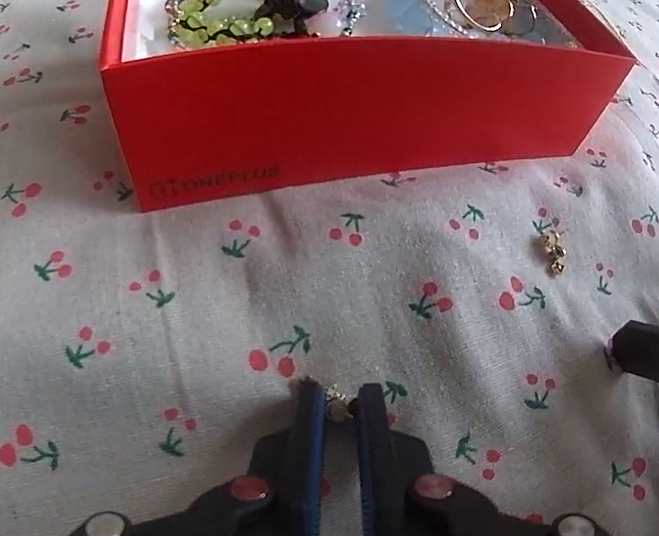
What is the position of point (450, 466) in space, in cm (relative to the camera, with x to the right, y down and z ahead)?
(3.2, 5.2, 11.2)

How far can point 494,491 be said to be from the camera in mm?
108

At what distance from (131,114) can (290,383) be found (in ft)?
0.26

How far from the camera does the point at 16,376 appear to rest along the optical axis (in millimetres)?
103

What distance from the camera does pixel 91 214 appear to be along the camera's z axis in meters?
0.13

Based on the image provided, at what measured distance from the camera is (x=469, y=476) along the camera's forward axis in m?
0.11

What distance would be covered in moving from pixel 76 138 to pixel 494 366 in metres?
0.16

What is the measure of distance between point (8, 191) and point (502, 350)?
0.17 meters

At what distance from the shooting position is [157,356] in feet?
0.38

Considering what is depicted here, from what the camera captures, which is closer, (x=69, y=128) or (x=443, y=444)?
(x=443, y=444)

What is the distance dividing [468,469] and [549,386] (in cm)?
3.7

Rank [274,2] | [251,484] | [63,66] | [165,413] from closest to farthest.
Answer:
[251,484] < [165,413] < [274,2] < [63,66]

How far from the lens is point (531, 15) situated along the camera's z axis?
6.26 inches

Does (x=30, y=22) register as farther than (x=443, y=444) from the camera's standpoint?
Yes

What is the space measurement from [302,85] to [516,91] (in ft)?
0.23

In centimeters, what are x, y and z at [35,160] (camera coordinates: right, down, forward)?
(-10.3, -3.8, 13.6)

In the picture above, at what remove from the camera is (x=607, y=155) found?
179 mm

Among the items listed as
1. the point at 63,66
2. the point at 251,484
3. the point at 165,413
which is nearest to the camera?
the point at 251,484

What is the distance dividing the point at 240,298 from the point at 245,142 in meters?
0.04

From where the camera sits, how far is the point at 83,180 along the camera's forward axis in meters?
0.14

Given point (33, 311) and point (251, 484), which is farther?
point (33, 311)

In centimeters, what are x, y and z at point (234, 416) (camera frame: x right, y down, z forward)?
(-2.4, 3.7, 11.1)

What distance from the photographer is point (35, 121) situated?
0.14 metres
